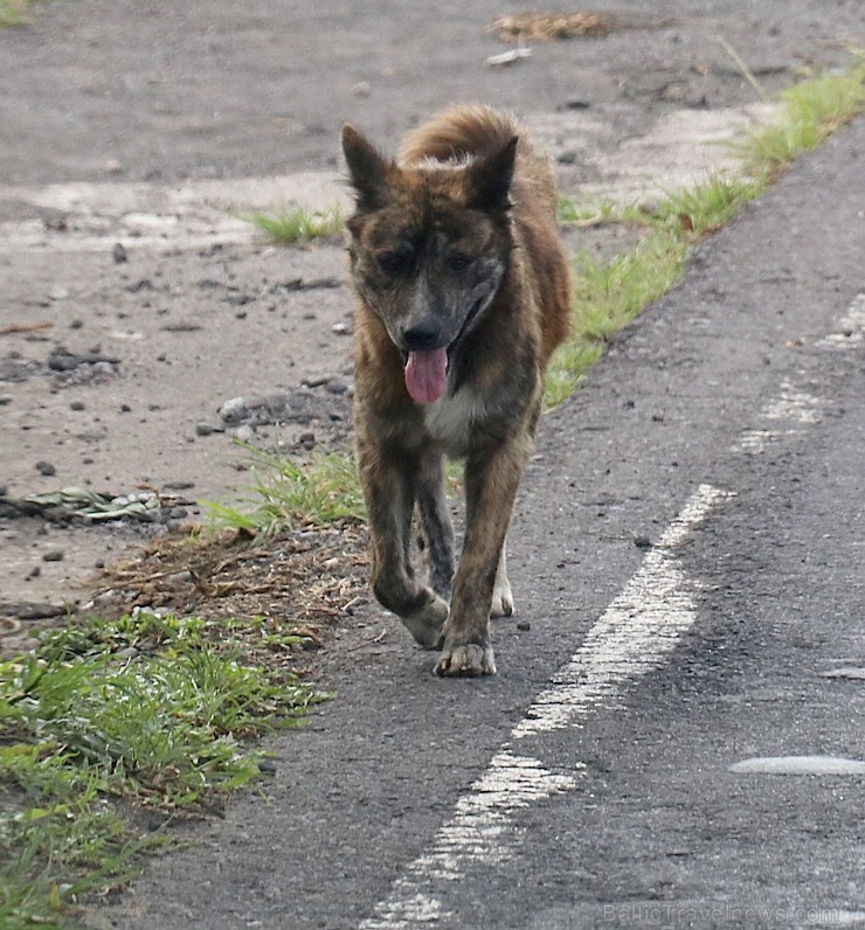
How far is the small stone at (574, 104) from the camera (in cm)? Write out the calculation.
Endpoints: (557, 107), (591, 107)
Actual size ≈ 21.6 cm
Apparent size = 591 - 557 = 34 px
Focal length ≈ 4160 px
Depth = focal length * actual size / apparent size = 4160 * 21.6 / 34 = 2642.8 cm
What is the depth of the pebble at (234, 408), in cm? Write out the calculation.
Endpoints: (218, 412), (248, 412)
Actual size ≈ 11.9 cm
Apparent size = 248 - 218 = 30 px
Depth = focal length * actual size / apparent size = 4160 * 11.9 / 30 = 1650.1 cm
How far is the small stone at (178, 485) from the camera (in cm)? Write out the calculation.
Endpoints: (162, 487), (194, 485)
Actual size ≈ 11.7 cm
Apparent size = sqrt((194 - 162)^2 + (487 - 485)^2) = 32 px
Depth = focal length * actual size / apparent size = 4160 * 11.7 / 32 = 1521.0 cm
